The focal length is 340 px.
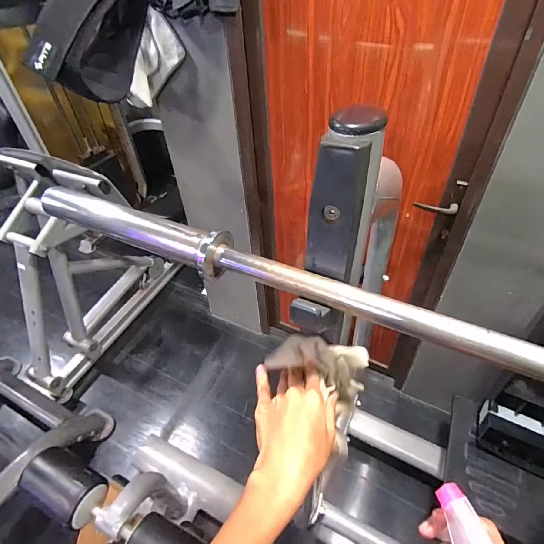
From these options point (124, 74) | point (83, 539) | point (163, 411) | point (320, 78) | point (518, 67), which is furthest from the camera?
point (163, 411)

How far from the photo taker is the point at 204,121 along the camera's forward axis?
1.087 m

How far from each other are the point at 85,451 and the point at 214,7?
1.554m

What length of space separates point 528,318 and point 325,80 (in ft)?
2.833

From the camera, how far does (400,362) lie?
4.669 feet

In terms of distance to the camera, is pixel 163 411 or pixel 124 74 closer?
pixel 124 74

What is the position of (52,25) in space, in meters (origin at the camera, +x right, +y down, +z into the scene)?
(-0.453, -0.510, 0.675)

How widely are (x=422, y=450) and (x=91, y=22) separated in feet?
5.117

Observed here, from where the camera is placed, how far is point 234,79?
0.903 meters

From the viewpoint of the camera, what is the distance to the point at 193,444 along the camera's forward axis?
1414 millimetres

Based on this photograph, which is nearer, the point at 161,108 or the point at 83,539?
the point at 161,108

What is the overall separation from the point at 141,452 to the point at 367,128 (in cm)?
147.0

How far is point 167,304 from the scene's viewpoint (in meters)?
1.880

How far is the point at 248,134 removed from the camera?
1.032 metres

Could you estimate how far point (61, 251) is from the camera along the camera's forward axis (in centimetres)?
135.6

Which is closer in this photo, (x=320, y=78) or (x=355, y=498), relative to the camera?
(x=320, y=78)

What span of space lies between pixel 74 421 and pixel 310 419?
1.416 m

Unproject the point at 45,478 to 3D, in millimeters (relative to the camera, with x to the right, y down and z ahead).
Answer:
(-571, 514, 944)

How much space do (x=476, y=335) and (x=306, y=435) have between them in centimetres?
19.5

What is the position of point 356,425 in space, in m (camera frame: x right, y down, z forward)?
(0.314, 0.556, 1.317)

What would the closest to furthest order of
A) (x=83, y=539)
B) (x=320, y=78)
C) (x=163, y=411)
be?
(x=320, y=78), (x=83, y=539), (x=163, y=411)

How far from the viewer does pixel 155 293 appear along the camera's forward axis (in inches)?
74.45

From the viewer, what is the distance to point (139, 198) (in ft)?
8.106
